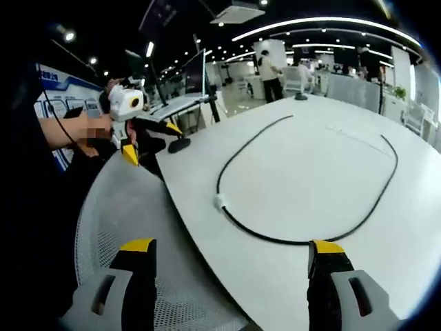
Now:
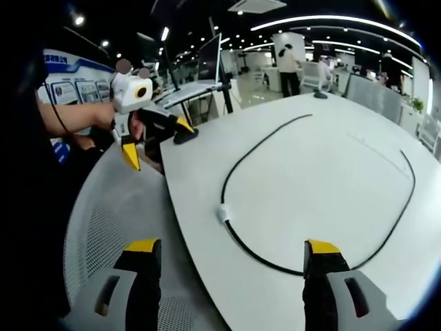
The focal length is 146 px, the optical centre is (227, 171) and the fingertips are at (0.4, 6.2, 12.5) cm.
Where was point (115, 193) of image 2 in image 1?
[119, 198]
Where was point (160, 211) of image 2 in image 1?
[162, 212]
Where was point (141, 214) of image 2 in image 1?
[146, 216]
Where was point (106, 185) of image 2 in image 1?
[110, 190]
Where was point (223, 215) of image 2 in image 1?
[220, 203]
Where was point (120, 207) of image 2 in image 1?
[125, 208]
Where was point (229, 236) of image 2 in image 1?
[226, 219]
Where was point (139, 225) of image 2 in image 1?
[144, 223]
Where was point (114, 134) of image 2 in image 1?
[114, 139]
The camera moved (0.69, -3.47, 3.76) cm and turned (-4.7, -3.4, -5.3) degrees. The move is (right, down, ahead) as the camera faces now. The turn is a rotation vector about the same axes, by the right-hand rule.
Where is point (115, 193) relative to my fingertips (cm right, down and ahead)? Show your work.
Same point in image 1: (119, 198)
Lens distortion: too large to triangulate
Depth ≈ 22.0 cm
Right of the camera ≈ -21.6 cm
Down from the camera ≈ 4.2 cm
From the fingertips = (right, down, depth) - fingertips = (-21.6, 4.2, 22.0) - (0.4, 6.2, 12.5) = (-22.0, -2.0, 9.5) cm
Is that point where the fingertips would close? no
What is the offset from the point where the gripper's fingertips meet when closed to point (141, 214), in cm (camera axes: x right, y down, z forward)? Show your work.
Same point in image 1: (146, 216)
Lens distortion: too large to triangulate
Depth ≈ 24.5 cm
Right of the camera ≈ -16.9 cm
Down from the camera ≈ 8.5 cm
From the fingertips = (right, down, depth) - fingertips = (-16.9, 8.5, 24.5) - (0.4, 6.2, 12.5) = (-17.3, 2.3, 12.0) cm
Is that point where the fingertips would close? no
